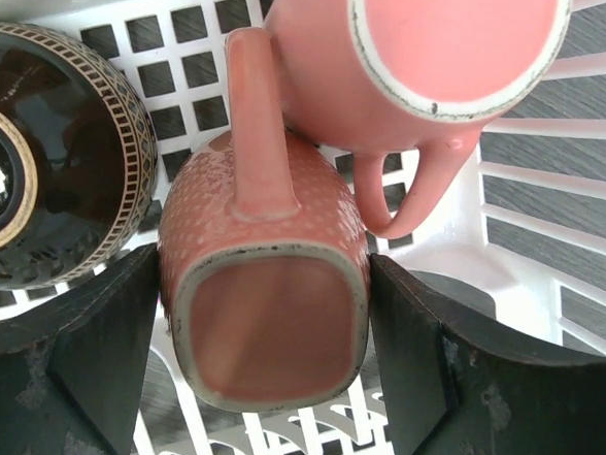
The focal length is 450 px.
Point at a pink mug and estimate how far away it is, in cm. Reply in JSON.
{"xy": [262, 239], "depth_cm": 10.3}
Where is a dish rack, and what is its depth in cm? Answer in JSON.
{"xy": [129, 5], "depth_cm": 18.9}
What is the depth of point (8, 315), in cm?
21.4
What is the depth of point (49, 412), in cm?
7.5
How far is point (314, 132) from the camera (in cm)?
15.0
